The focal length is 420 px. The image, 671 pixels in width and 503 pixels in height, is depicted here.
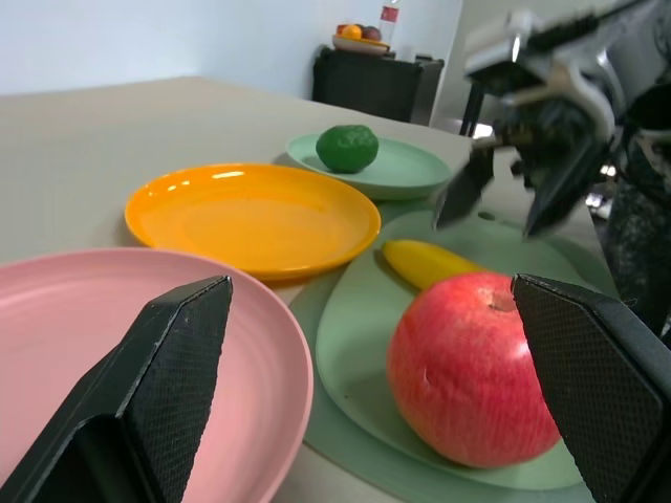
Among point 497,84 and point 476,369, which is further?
point 497,84

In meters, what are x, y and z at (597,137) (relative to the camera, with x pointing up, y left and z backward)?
(0.069, -0.156, -0.243)

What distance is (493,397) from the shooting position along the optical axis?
0.465 ft

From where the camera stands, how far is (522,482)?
16.6 centimetres

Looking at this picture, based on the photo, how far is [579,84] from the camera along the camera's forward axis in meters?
0.25

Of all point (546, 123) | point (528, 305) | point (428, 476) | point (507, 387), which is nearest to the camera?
point (528, 305)

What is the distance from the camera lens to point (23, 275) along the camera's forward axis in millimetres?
221

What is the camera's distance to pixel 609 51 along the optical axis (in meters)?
0.26

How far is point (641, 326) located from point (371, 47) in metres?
1.30

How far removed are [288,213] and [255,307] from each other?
0.508ft

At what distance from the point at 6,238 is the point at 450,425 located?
0.30 m

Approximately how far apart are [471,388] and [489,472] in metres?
0.05

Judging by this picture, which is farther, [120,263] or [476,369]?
[120,263]

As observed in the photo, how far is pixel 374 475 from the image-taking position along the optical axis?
165mm

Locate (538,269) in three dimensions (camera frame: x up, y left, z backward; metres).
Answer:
(-0.013, -0.158, -0.321)

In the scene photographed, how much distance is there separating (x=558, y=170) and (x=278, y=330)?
180mm

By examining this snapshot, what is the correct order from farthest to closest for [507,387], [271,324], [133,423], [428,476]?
[271,324] → [428,476] → [507,387] → [133,423]

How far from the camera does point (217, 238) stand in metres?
0.30

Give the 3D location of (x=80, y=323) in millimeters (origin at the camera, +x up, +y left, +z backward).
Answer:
(-36, 132, -211)

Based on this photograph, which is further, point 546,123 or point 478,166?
point 478,166

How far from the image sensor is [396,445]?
17.6cm

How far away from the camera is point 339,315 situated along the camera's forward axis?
0.24 meters

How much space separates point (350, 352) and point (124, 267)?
141 millimetres
